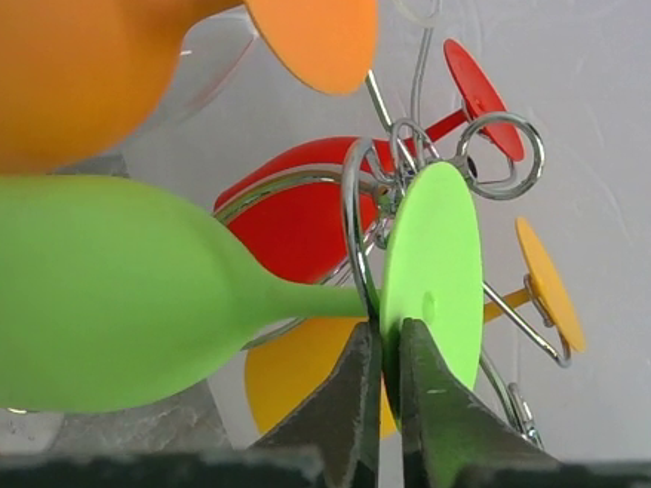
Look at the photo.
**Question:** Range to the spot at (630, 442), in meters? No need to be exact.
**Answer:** 0.47m

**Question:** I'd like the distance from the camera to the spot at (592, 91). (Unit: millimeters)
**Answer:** 459mm

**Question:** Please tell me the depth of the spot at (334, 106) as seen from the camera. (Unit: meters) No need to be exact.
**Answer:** 0.55m

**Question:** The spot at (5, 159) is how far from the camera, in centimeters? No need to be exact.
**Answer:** 23cm

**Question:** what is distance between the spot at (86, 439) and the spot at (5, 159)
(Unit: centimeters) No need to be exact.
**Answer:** 30cm

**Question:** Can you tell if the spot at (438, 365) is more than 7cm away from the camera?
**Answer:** yes

